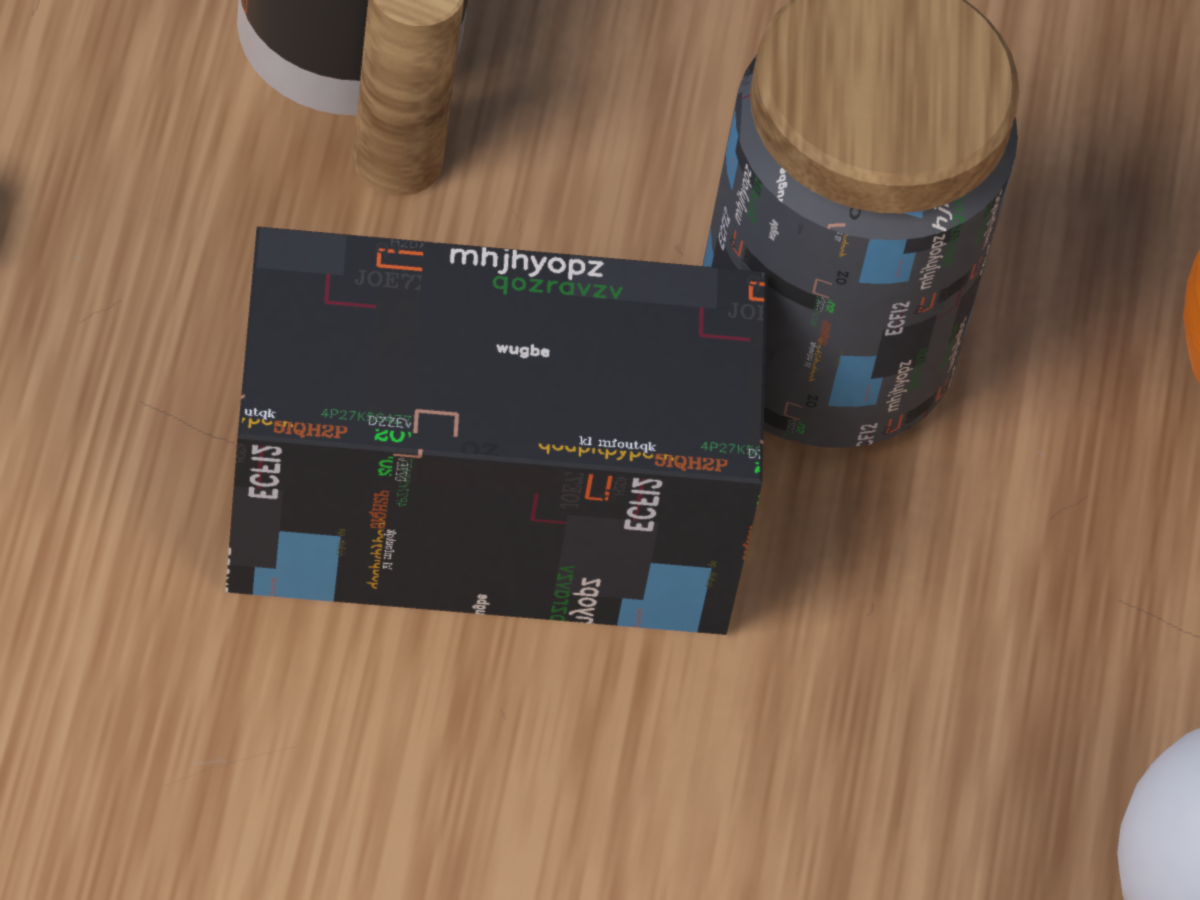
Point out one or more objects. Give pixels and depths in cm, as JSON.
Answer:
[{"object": "box", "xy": [498, 431], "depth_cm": 121.2}]

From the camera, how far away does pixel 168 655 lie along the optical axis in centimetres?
125.2

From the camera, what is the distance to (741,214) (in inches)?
48.99

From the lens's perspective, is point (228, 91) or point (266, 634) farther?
point (228, 91)

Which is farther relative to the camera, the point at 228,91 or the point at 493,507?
the point at 228,91

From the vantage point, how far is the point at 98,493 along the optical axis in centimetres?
127.5

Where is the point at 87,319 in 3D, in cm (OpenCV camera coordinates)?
(-12.8, -3.2, 130.2)

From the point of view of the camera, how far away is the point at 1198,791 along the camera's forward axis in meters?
1.191

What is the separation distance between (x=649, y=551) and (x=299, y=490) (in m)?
0.085

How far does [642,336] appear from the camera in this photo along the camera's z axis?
1230mm

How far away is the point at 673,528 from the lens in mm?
1230

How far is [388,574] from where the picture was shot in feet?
4.109

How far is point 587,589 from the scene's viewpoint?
125.5 centimetres

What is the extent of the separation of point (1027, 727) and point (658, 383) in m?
0.129

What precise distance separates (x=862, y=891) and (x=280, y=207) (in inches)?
9.32

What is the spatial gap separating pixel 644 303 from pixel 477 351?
43 mm

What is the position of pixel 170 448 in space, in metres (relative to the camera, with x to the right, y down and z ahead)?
(-0.105, 0.000, 1.284)
